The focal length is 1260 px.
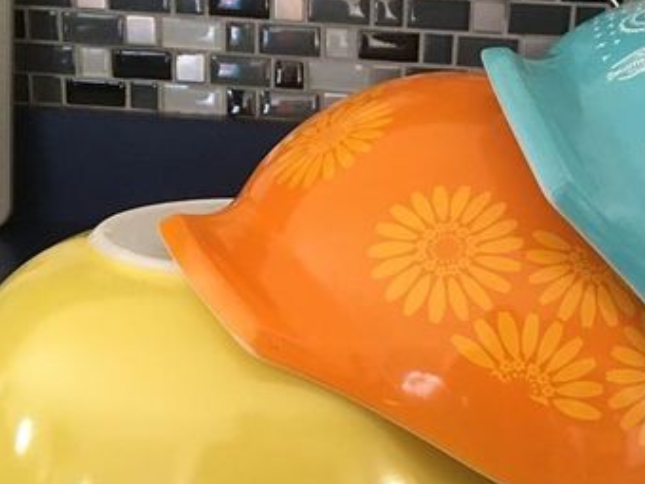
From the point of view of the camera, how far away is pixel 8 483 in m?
0.52

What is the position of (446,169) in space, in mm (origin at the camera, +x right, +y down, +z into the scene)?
(52, -30, 529)

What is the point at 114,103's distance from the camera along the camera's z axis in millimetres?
1085

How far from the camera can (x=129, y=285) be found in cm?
55

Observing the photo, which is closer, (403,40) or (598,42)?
(598,42)

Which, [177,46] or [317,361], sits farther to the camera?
[177,46]

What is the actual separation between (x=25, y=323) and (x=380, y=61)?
55 centimetres

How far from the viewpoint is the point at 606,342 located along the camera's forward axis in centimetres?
49

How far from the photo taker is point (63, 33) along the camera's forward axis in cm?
108

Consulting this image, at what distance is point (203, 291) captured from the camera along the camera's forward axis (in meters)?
0.52

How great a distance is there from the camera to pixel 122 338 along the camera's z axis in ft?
1.71

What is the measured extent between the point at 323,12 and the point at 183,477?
610 millimetres

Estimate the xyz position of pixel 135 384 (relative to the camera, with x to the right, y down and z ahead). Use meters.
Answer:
(-0.07, 0.06, 0.51)

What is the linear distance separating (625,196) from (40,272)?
0.26 meters

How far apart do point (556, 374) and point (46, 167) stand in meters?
0.70

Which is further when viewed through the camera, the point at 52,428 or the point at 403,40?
the point at 403,40

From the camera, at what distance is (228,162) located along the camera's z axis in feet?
3.50

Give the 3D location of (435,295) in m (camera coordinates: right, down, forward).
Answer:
(0.04, 0.02, 0.50)

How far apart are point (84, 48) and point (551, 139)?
0.65m

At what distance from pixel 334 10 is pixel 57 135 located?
0.26 metres

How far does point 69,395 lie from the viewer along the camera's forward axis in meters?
0.51
